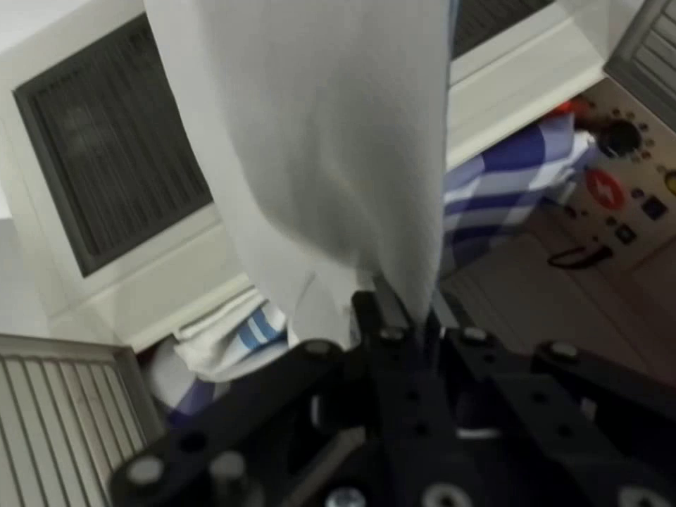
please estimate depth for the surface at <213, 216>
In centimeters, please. 34.3 centimetres
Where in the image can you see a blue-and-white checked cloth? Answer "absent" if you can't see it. <498, 175>
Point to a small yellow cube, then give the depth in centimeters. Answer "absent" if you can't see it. absent
